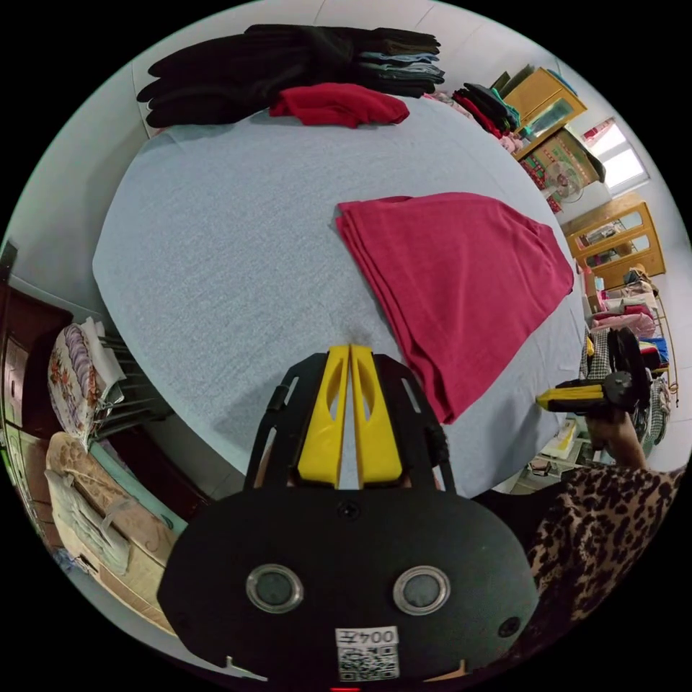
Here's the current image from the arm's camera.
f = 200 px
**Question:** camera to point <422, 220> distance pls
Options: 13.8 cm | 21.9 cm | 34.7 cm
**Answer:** 21.9 cm

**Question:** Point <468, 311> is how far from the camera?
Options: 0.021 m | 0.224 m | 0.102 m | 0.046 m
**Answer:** 0.224 m

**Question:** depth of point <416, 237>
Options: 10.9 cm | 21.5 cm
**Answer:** 21.5 cm

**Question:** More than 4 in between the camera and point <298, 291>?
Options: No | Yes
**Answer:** Yes

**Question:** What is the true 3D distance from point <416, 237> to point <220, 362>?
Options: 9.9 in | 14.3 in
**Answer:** 9.9 in

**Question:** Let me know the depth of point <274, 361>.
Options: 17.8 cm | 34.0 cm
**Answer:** 17.8 cm

